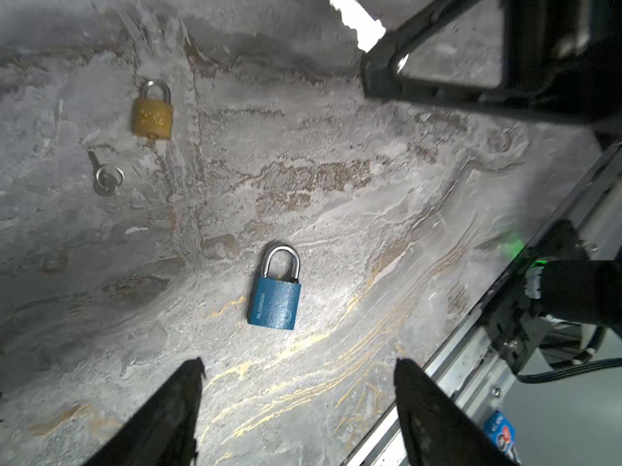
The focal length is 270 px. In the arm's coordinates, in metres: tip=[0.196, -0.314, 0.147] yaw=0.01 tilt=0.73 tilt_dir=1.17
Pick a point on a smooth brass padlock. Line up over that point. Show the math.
Smooth brass padlock: pixel (153, 114)
Spot straight below the gripper: (243, 324)
Error right in the image: about -0.074 m
Error up in the image: about 0.145 m
Image right, in the arm's axes = (cos(yaw), sin(yaw)) = (cos(0.01), sin(0.01)) = (1.000, 0.010)
Image up, in the arm's axes = (-sin(yaw), cos(yaw)) = (-0.010, 1.000)
Move = error right * image right + error up * image up = -0.074 * (1.000, 0.010) + 0.145 * (-0.010, 1.000) = (-0.075, 0.144) m
New position = tip + move = (0.196, -0.314) + (-0.075, 0.144) = (0.121, -0.170) m
Distance to move = sqrt((-0.075)^2 + 0.144^2) = 0.162 m
Lined up before moving (within 0.02 m)? 0.162 >= 0.02, so no
